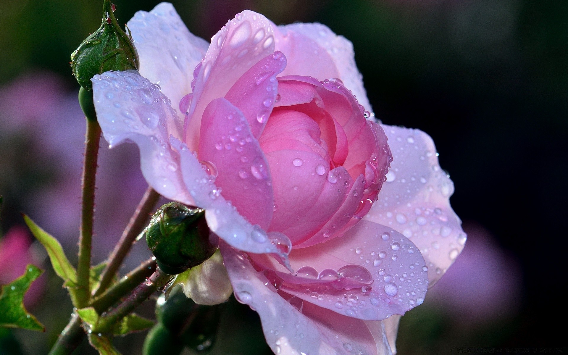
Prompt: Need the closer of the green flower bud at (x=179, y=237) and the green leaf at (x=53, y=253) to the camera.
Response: The green flower bud

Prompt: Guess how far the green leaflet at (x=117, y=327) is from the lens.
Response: About 16.2 centimetres

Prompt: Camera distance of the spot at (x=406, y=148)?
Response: About 19.0 centimetres

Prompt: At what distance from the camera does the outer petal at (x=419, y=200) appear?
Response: About 18.2 centimetres

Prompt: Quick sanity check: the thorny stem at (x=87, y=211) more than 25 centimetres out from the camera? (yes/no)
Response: No

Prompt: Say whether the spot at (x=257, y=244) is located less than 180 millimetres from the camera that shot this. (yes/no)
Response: Yes

